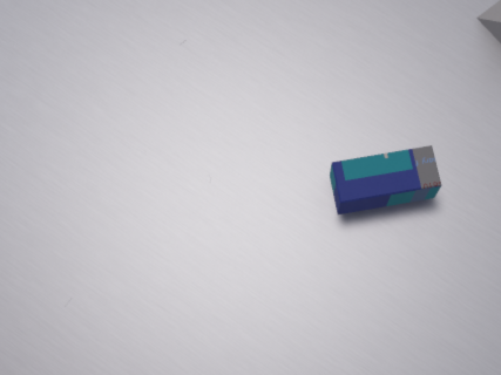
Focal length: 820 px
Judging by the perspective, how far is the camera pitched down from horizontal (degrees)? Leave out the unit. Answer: 72
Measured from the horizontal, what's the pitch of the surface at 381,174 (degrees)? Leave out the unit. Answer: 0
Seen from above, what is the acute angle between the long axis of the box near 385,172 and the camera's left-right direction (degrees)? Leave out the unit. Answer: 10
